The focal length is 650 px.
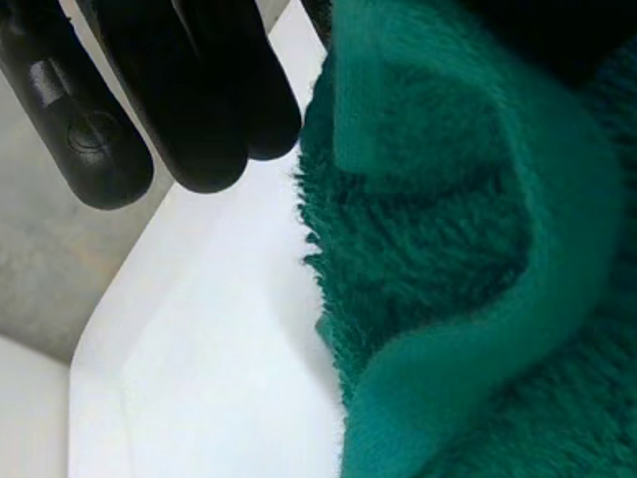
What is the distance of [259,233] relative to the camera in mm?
332

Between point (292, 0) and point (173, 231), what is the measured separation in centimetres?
21.3

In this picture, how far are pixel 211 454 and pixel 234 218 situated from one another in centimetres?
14.7

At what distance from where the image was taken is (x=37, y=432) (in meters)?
0.42

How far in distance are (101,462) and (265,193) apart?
0.572 feet

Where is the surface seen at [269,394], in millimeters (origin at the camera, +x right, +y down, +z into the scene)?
(-19, 59, 249)

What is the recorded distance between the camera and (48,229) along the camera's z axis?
1.667ft

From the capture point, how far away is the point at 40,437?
0.42 meters

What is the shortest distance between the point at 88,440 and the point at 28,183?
0.21 metres

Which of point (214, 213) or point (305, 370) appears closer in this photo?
point (305, 370)

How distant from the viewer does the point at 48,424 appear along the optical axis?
43.5cm

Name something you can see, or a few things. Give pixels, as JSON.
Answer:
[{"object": "towel", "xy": [575, 422]}]

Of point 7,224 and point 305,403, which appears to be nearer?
point 305,403

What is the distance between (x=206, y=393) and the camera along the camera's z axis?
293 millimetres

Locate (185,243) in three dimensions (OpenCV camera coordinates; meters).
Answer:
(-0.088, 0.003, 0.425)

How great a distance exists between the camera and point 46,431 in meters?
0.43

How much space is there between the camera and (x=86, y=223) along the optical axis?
517 mm
